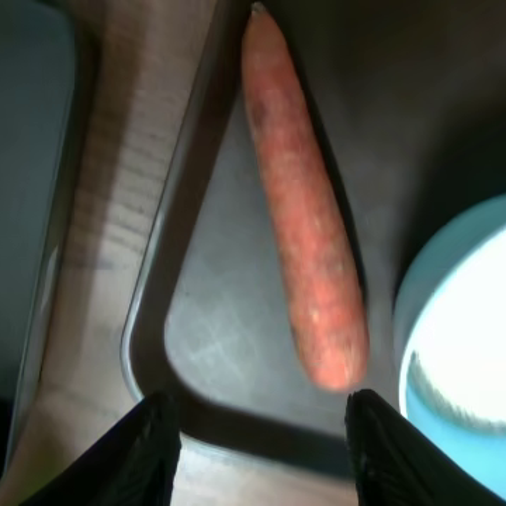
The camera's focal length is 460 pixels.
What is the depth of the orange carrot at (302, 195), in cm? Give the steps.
True size ≈ 2.1 cm
Edges: (268, 202), (330, 190)
Size in pixels = √((330 - 268)² + (202 - 190)²) = 63 px
Depth = focal length × true size / size in pixels = 460 × 2.1 / 63 = 15.3 cm
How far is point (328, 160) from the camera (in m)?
0.166
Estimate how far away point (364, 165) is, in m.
0.166
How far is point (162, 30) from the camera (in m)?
0.151
